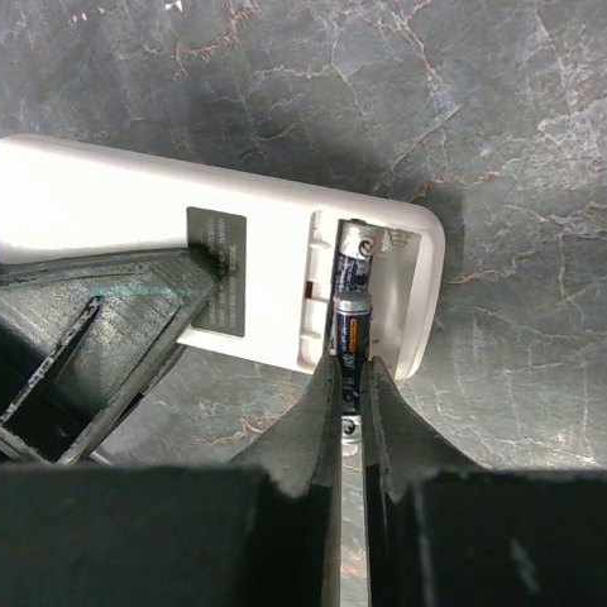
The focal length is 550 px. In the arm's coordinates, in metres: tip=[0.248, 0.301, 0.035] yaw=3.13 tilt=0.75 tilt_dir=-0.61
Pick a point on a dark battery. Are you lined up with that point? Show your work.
Dark battery: at (349, 302)
Where the gripper would land if lowered vertically: (375, 351)
Offset right in the image ≈ 0.001 m
Offset up in the image ≈ 0.021 m
Image right, in the arm's axes = (cos(yaw), sin(yaw)) = (cos(3.13), sin(3.13)) = (-1.000, 0.012)
Image up, in the arm's axes = (-sin(yaw), cos(yaw)) = (-0.012, -1.000)
Move = offset right * image right + offset up * image up = 0.001 * (-1.000, 0.012) + 0.021 * (-0.012, -1.000) = (-0.001, -0.021) m
Target = tip + move = (0.248, 0.301) + (-0.001, -0.021) = (0.247, 0.280) m
Distance to move = sqrt((-0.001)^2 + (-0.021)^2) = 0.021 m
Lined up (within 0.02 m)? 0.021 >= 0.02, so no
